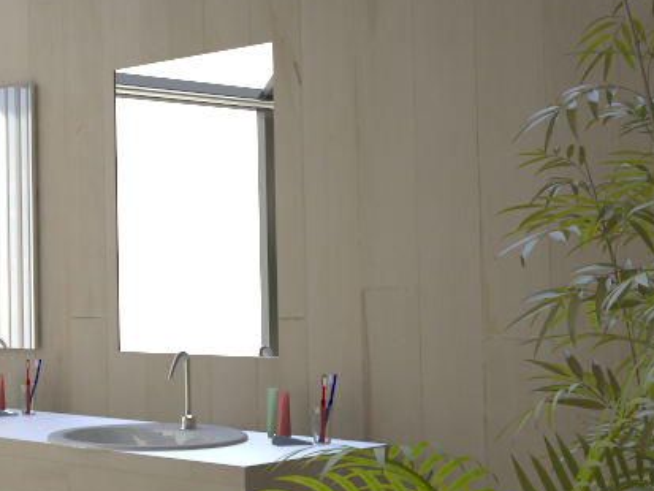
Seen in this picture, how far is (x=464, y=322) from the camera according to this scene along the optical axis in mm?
3459

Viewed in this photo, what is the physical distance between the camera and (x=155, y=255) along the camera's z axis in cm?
415

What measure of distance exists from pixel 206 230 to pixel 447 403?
3.04ft

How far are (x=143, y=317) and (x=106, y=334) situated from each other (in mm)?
173

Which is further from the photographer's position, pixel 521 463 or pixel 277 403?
pixel 277 403

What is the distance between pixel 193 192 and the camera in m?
4.05

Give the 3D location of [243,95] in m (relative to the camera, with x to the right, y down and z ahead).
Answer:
(-0.24, -0.42, 3.93)

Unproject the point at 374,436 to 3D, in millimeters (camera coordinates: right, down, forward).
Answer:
(117, 486, 3630)

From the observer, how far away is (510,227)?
3377mm

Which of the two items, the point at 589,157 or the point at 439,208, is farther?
the point at 439,208

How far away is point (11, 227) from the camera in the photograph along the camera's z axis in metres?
4.55

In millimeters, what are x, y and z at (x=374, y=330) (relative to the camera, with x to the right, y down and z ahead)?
(118, 216, 3631)

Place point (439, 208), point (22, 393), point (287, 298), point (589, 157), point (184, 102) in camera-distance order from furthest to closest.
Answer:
1. point (22, 393)
2. point (184, 102)
3. point (287, 298)
4. point (439, 208)
5. point (589, 157)

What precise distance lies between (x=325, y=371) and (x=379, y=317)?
231 mm

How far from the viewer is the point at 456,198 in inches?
137

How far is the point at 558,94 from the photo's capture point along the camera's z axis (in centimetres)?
330

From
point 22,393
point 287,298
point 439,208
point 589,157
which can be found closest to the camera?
point 589,157

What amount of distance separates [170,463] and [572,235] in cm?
108

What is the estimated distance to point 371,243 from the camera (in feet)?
11.9

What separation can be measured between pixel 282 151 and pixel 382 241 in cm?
42

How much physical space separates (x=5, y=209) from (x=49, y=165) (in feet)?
0.82

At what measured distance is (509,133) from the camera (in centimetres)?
338

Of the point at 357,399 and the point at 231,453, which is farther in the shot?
the point at 357,399
